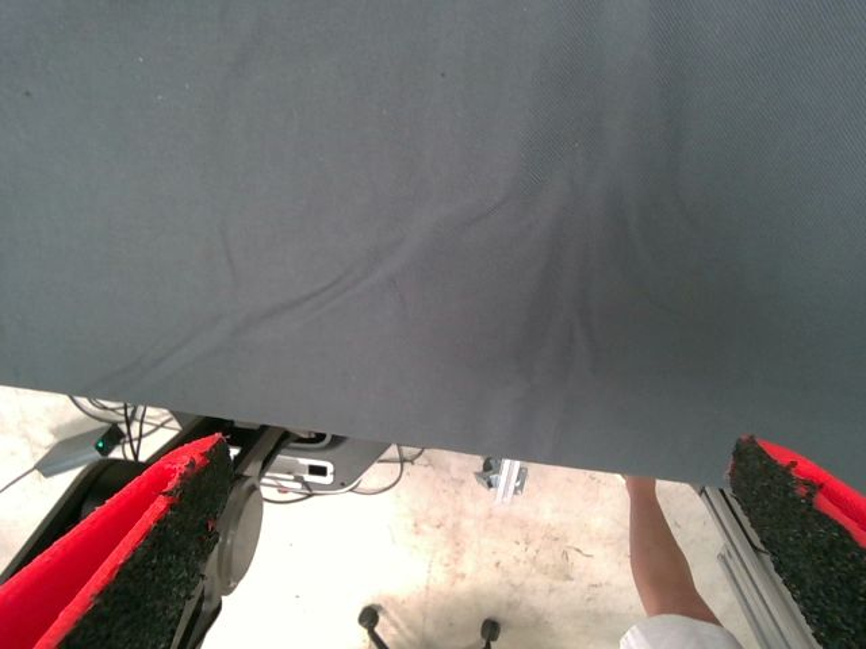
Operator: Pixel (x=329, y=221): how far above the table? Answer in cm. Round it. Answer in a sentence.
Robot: Pixel (x=329, y=221) is 0 cm above the table.
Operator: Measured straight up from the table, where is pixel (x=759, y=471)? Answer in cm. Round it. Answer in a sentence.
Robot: Pixel (x=759, y=471) is 14 cm above the table.
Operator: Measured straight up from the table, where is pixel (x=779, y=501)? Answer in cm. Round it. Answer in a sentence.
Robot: Relative to the table, the height of pixel (x=779, y=501) is 15 cm.
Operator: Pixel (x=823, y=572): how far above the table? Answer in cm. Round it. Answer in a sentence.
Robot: Pixel (x=823, y=572) is 16 cm above the table.
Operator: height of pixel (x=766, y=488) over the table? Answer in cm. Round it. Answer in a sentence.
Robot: Relative to the table, the height of pixel (x=766, y=488) is 15 cm.
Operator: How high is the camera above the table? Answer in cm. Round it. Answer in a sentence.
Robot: The camera is 21 cm above the table.
